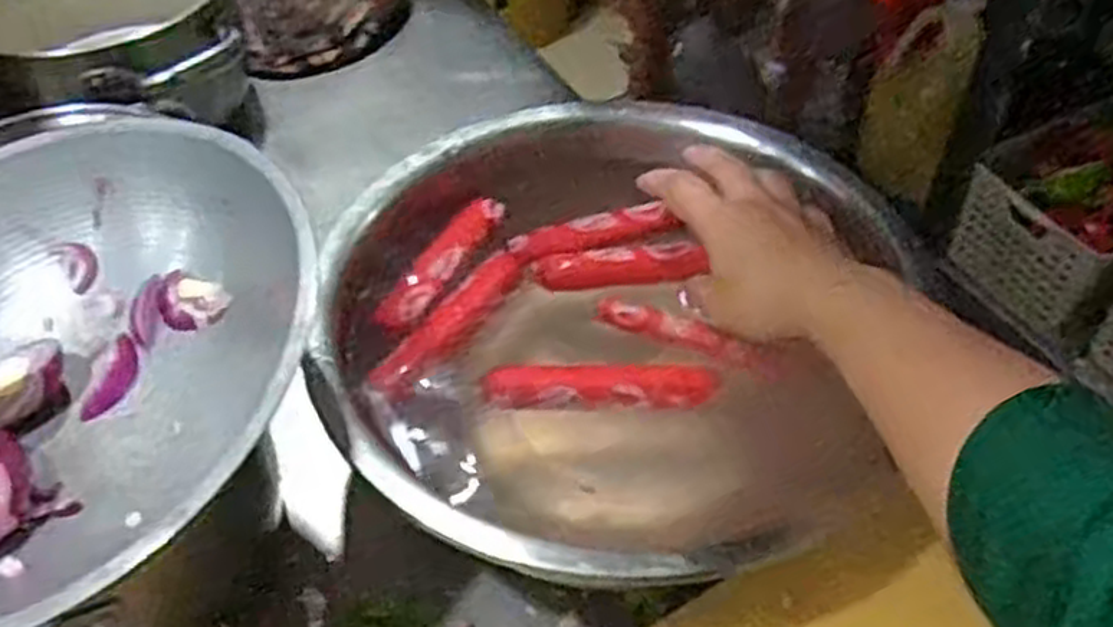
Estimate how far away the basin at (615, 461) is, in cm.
54.2
